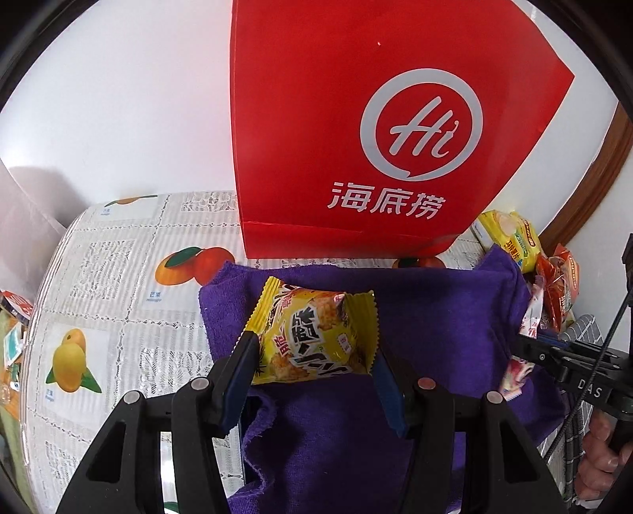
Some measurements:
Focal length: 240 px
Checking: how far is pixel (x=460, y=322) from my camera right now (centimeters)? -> 21.7 centimetres.
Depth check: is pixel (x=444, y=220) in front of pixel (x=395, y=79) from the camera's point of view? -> No.
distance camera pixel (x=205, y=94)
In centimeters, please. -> 17.6 centimetres.
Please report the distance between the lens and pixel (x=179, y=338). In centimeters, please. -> 17.4 centimetres.
